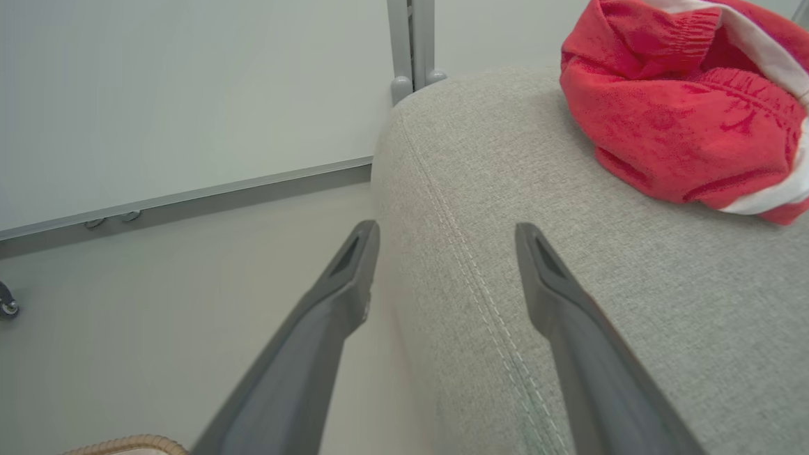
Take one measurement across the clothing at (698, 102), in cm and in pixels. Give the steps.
Real span ≈ 12.6 cm
Edge pixels: (651, 196), (749, 3)
Apparent span = √((749 - 651)² + (196 - 3)²) = 216 px
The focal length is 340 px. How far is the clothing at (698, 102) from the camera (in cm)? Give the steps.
Distance from the camera = focal length × real span / apparent span = 340 × 12.6 / 216 = 19.8 cm
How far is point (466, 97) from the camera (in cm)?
33.5
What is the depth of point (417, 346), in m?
0.259
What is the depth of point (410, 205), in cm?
29.1
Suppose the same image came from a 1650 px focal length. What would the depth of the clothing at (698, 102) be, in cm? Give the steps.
Distance from the camera = focal length × real span / apparent span = 1650 × 12.6 / 216 = 96.2 cm
